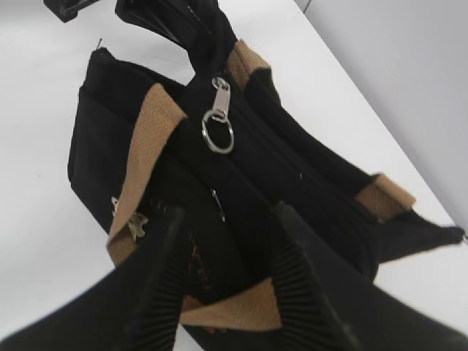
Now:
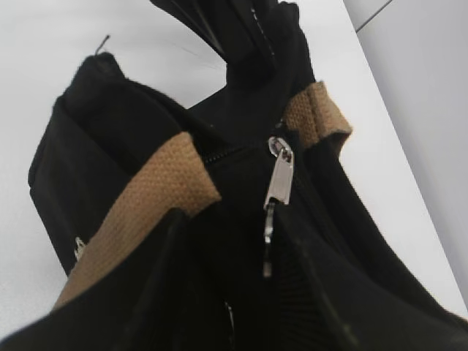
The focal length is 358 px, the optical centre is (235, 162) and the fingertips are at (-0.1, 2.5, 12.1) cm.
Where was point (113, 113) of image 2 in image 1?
[114, 83]
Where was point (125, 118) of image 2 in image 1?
[121, 83]
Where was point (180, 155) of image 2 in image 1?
[157, 96]
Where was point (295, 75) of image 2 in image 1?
[224, 39]
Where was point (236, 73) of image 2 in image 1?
[193, 53]
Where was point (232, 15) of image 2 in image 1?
[176, 14]
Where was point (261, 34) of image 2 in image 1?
[198, 21]
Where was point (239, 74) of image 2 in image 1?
[195, 54]
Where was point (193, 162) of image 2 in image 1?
[166, 99]
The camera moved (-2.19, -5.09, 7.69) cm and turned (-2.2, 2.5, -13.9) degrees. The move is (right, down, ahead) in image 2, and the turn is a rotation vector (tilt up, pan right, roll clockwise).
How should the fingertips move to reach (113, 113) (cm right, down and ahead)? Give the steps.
Match in image 1: (114, 83)
Lens distortion: small
Corrected for the turn = (114, 83) rotated by (2.2, -2.5, 13.9) degrees = (120, 38)
Parallax in y = 38 − 113 = -75 px
Pixels from centre = 38 − 162 = -124 px
Depth = (focal length × move down − pixels from centre × move ahead) ÷ parallax = (358 × (-5.09) − (-124) × 7.69) ÷ (-75) = (-1822.22 − (-953.56)) ÷ (-75) = -868.66 ÷ (-75) = 11.6 cm
Right of the camera = (x − centre x) × depth ÷ focal length = (113 − 235) × 11.6 ÷ 358 = -4.0 cm
Down from the camera = (y − centre y) × depth ÷ focal length = (113 − 162) × 11.6 ÷ 358 = -1.6 cm
Offset = (right, down, depth) − fingertips = (-4.0, -1.6, 11.6) − (-0.1, 2.5, 12.1) = (-3.9, -4.1, -0.5) cm
Would the fingertips close on that exact spot? no
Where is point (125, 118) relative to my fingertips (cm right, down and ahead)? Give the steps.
Match in image 1: (121, 83)
Lens distortion: small
Corrected for the turn = (121, 83) rotated by (2.2, -2.5, 13.9) degrees = (127, 40)
Parallax in y = 40 − 118 = -78 px
Pixels from centre = 40 − 162 = -122 px
Depth = (focal length × move down − pixels from centre × move ahead) ÷ parallax = (358 × (-5.09) − (-122) × 7.69) ÷ (-78) = (-1822.22 − (-938.18)) ÷ (-78) = -884.04 ÷ (-78) = 11.3 cm
Right of the camera = (x − centre x) × depth ÷ focal length = (125 − 235) × 11.3 ÷ 358 = -3.5 cm
Down from the camera = (y − centre y) × depth ÷ focal length = (118 − 162) × 11.3 ÷ 358 = -1.4 cm
Offset = (right, down, depth) − fingertips = (-3.5, -1.4, 11.3) − (-0.1, 2.5, 12.1) = (-3.4, -3.9, -0.8) cm
Would the fingertips close on that exact spot? no
